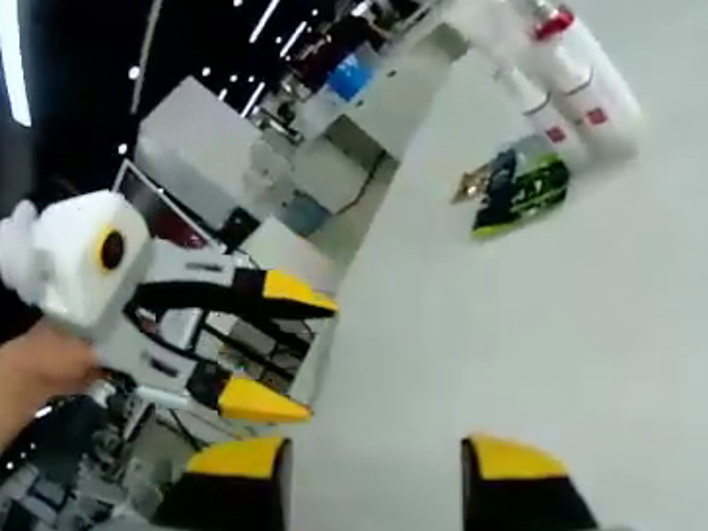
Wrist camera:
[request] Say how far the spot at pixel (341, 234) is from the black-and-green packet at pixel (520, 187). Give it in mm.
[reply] 3440 millimetres
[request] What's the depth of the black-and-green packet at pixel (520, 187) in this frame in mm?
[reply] 394 millimetres
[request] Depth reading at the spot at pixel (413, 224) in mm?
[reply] 573 millimetres
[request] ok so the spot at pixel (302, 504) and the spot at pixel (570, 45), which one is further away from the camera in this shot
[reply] The spot at pixel (302, 504)
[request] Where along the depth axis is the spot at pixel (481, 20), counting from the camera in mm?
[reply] 285 millimetres
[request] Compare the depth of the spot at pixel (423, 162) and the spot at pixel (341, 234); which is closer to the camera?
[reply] The spot at pixel (423, 162)
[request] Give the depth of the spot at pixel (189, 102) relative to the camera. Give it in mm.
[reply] 4468 millimetres
